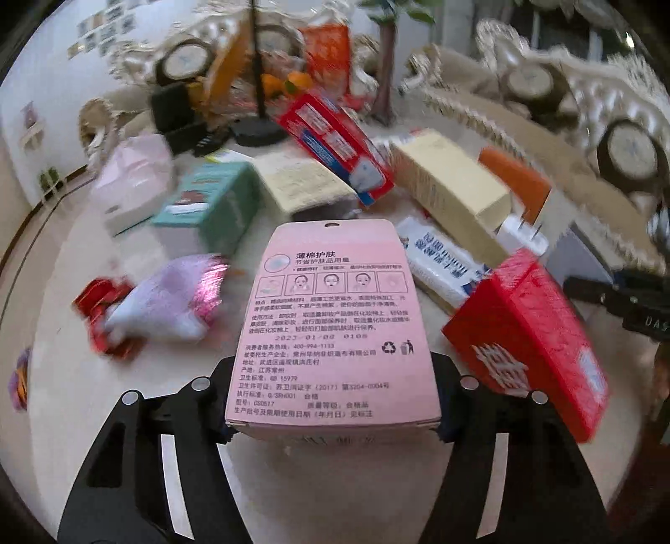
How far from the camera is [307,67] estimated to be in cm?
52.1

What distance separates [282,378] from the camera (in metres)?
0.07

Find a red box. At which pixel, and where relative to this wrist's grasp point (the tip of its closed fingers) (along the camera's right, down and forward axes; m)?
[532,339], offset (0.079, -0.008, -0.053)

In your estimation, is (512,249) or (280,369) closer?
(280,369)

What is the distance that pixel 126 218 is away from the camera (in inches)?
7.97

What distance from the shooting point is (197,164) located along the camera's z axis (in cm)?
30.3

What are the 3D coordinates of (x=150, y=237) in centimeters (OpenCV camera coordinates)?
(-18.0, -3.4, 20.3)

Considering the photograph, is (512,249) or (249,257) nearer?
(512,249)

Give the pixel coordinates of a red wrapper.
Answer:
(101, 310)

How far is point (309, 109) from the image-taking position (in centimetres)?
16.3

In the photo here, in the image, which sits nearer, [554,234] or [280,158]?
[280,158]

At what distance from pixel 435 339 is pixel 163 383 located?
0.17 m

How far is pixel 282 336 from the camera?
0.259ft

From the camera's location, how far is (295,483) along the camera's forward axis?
3.55 inches

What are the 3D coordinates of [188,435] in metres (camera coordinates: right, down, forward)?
(-0.038, 0.043, 0.049)

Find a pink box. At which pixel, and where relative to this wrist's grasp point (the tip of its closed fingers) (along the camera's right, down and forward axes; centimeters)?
[333,322], offset (0.0, -1.8, -4.9)

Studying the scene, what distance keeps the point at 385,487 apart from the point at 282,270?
0.11m

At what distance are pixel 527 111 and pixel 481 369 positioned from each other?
141.6cm

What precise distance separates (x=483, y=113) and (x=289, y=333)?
111.0 centimetres

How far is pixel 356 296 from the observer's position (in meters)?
0.09
